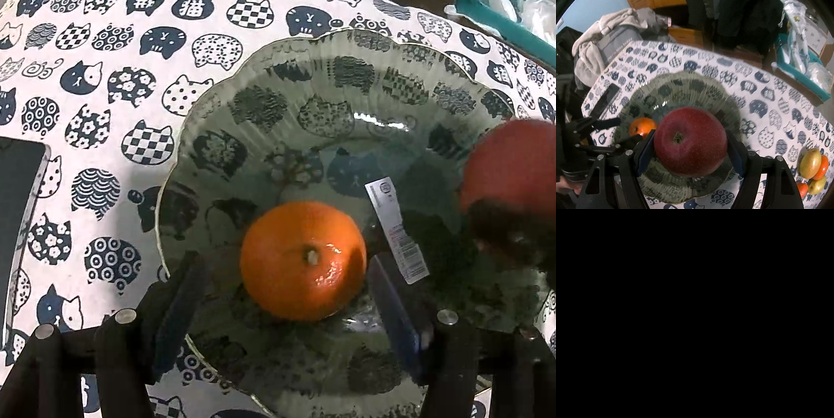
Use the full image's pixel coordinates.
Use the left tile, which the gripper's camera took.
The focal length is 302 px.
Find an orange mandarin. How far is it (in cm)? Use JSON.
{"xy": [302, 259], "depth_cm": 12.8}
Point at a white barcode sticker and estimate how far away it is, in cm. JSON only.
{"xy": [395, 234], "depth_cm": 18.9}
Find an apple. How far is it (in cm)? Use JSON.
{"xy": [528, 165], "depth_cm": 9.3}
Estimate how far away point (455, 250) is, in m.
0.19
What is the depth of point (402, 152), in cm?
21.3
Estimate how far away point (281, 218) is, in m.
0.14
